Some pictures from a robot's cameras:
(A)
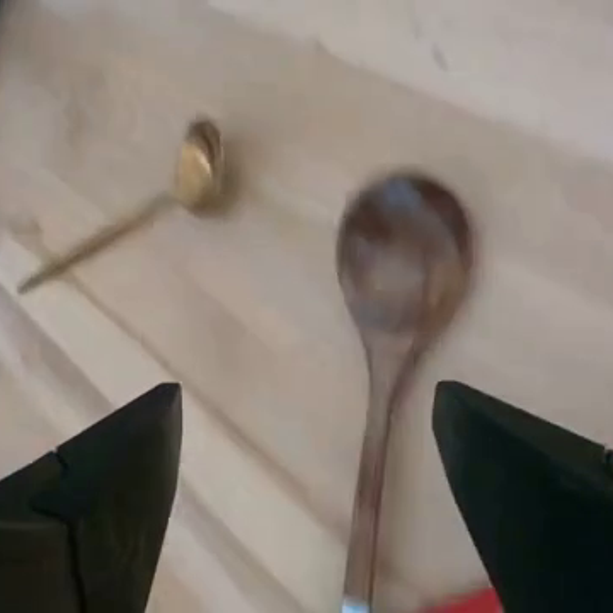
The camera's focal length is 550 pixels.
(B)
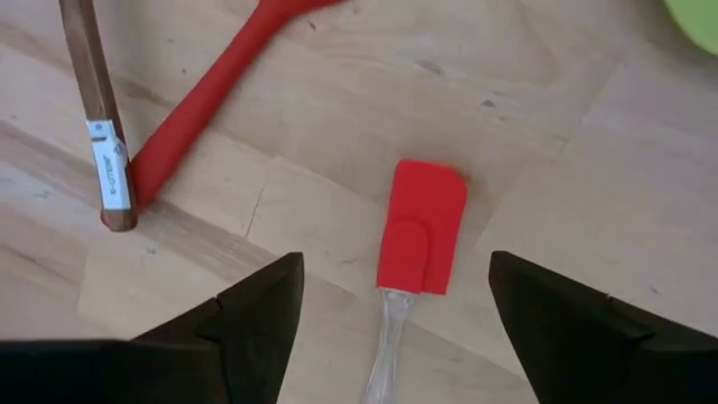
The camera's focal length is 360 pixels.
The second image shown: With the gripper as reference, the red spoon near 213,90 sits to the left.
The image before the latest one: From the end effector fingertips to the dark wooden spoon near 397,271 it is 132 mm.
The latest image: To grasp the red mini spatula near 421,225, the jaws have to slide right.
